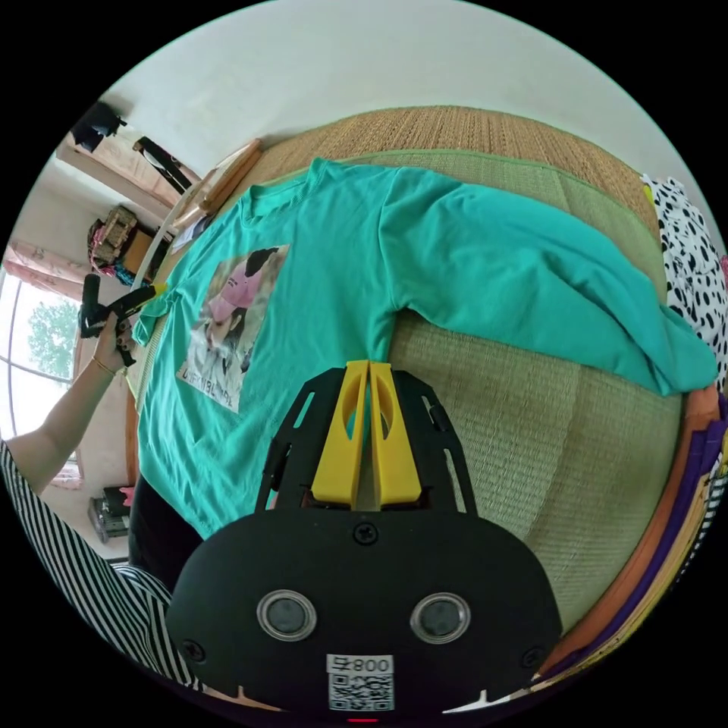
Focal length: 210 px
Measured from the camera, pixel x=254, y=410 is 26.3 cm away.
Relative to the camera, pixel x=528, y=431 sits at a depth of 15.2 cm.
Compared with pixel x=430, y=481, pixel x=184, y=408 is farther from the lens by 27.0 cm.
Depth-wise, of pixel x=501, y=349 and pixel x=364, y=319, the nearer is pixel x=501, y=349.
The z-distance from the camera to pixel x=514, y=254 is 17.9 cm.
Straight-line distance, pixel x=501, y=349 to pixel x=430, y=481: 16.9 cm.
